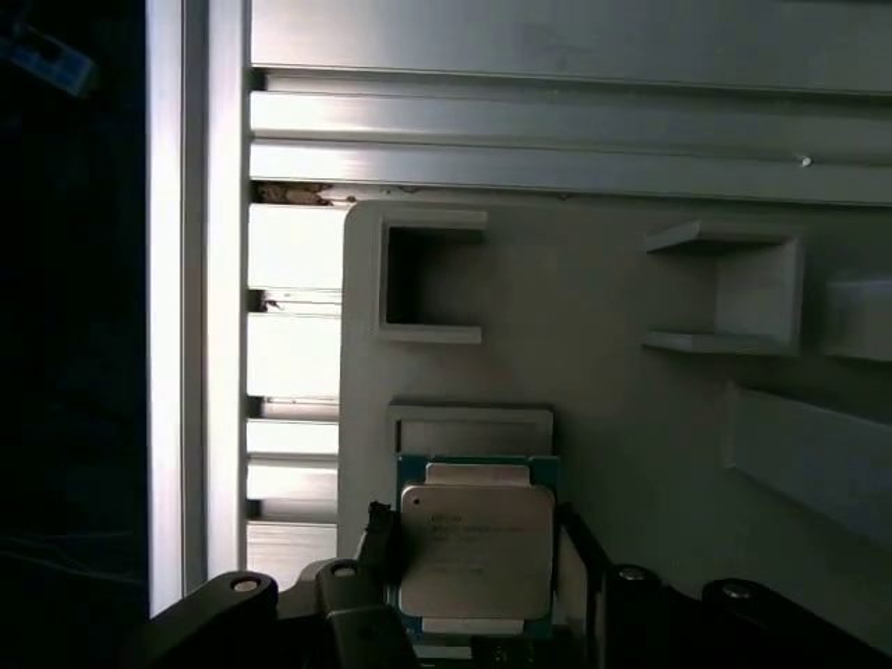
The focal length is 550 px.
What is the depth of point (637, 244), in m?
0.197
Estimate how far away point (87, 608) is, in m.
1.079
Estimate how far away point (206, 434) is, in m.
0.209
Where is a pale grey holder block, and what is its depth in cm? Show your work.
Location: (754, 257)
Edges: (720, 353), (726, 222)
Span in the image = √((726 - 720)² + (353 - 222)²) = 131 px
True span ≈ 3.8 cm
Depth = focal length × true span / span in the image = 550 × 3.8 / 131 = 16.0 cm
